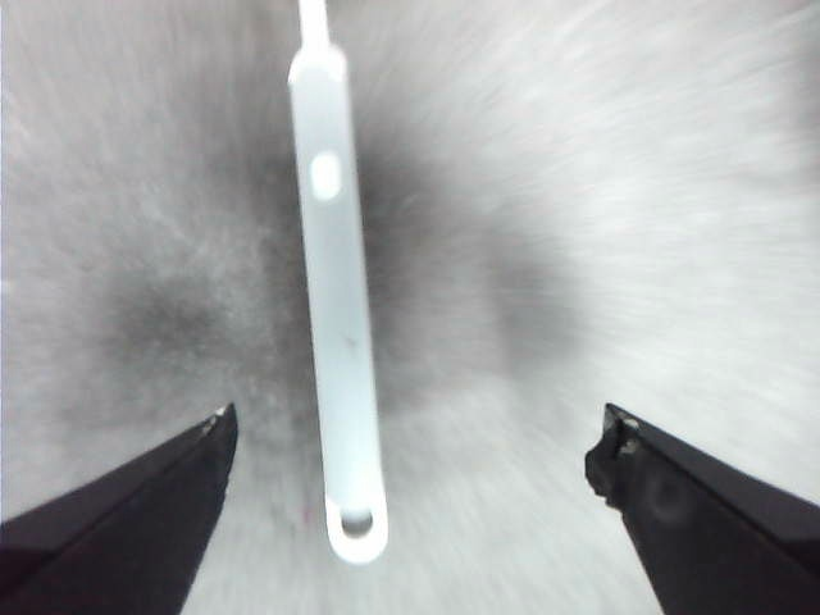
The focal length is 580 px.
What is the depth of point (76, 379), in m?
0.19
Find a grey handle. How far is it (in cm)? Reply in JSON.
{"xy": [340, 320], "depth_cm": 18.9}
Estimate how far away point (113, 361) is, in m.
0.19
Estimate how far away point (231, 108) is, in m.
0.21
